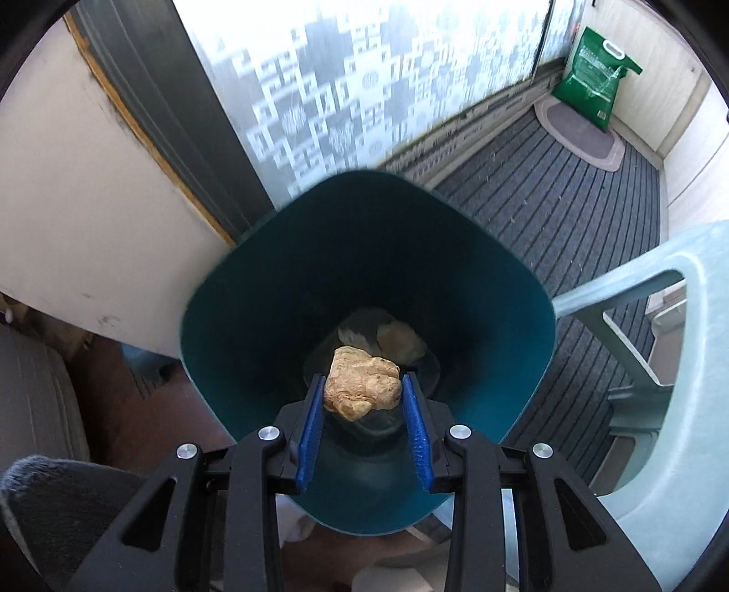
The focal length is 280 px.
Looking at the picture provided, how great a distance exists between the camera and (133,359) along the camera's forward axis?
1.617ft

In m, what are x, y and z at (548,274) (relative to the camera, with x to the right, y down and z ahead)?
(0.370, -0.066, 0.471)

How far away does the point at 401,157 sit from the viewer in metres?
0.41

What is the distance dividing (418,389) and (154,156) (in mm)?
202

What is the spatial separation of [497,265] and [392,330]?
0.826 feet

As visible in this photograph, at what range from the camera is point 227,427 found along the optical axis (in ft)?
0.50

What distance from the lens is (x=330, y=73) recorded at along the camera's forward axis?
0.672 ft

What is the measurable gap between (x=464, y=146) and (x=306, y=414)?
633 millimetres

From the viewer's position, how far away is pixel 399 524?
0.419 ft

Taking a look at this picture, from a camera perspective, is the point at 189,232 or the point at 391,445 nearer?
the point at 189,232

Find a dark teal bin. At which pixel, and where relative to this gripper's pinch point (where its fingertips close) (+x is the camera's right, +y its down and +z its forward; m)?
(255,319), offset (-0.108, -0.024, 0.133)

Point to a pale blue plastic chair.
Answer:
(675, 364)

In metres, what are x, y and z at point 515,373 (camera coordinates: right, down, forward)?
(0.118, 0.052, 0.191)

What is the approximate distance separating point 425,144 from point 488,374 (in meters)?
0.40

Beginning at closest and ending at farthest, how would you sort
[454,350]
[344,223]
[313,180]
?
1. [344,223]
2. [313,180]
3. [454,350]

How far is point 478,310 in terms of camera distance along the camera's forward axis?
260 mm

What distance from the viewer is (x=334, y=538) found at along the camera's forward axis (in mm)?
454

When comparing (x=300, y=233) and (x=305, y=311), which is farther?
(x=305, y=311)

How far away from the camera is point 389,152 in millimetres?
391
